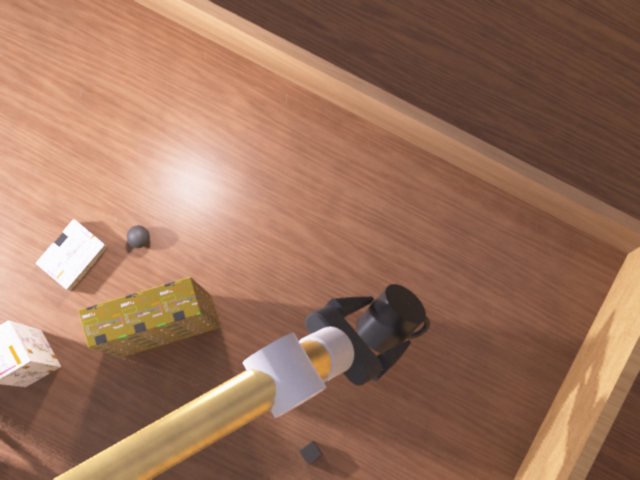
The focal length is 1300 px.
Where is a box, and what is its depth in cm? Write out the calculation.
Pixel: (72, 255)
Edge pixels: (53, 277), (90, 233)
Size in the image = sqrt((90 - 53)^2 + (277 - 233)^2) = 57 px
Physical size: about 9.8 cm
Distance = focal length * physical size / size in the image = 1300 * 9.8 / 57 = 223.5 cm
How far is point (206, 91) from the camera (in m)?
2.292
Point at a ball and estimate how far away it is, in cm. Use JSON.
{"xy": [138, 236], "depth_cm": 221.9}
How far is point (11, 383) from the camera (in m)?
2.118
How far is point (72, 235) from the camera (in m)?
2.227
